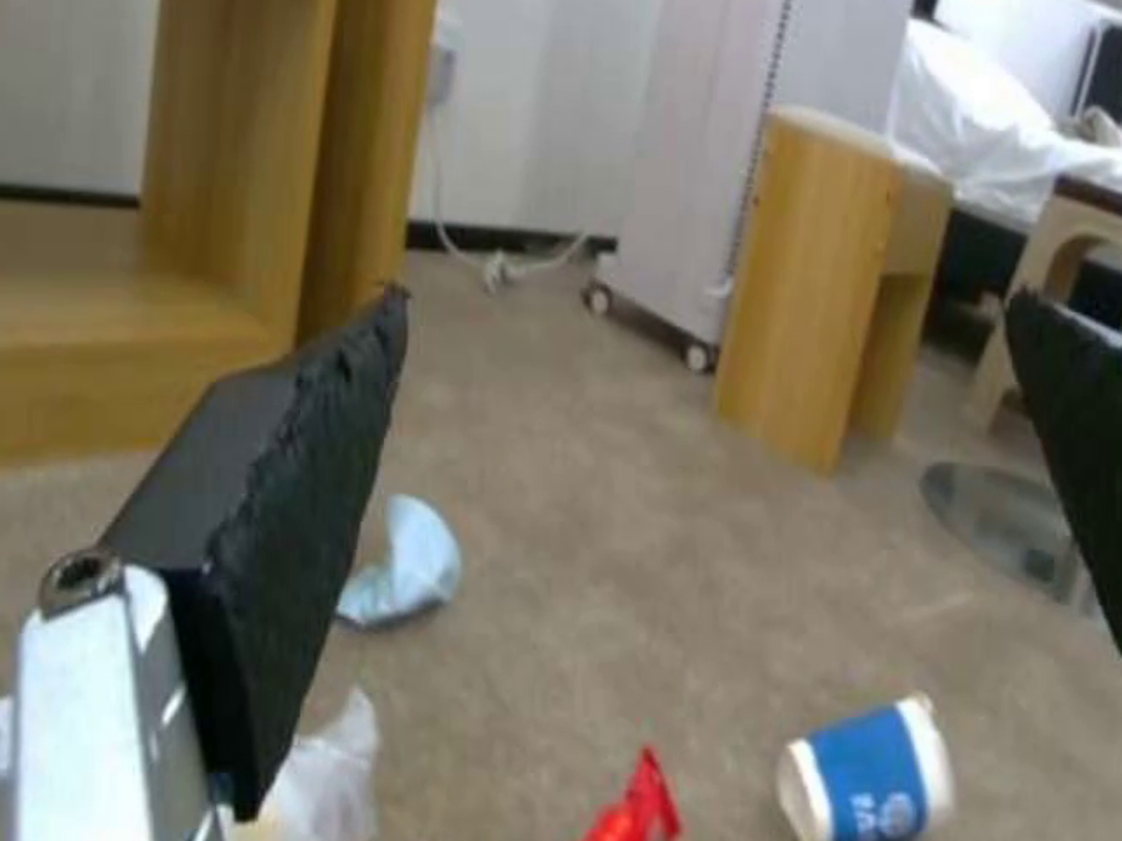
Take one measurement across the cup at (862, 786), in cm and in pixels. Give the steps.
True size ≈ 13.2 cm
Edges: (786, 814), (947, 755)
Apparent size = √((947 - 786)² + (814 - 755)²) = 171 px
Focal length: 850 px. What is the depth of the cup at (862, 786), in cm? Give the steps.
Depth = focal length × true size / apparent size = 850 × 13.2 / 171 = 65.6 cm
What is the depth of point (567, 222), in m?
2.187
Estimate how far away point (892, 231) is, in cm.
136.1
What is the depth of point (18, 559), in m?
0.660
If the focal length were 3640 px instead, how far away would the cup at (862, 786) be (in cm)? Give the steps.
Depth = focal length × true size / apparent size = 3640 × 13.2 / 171 = 281.0 cm
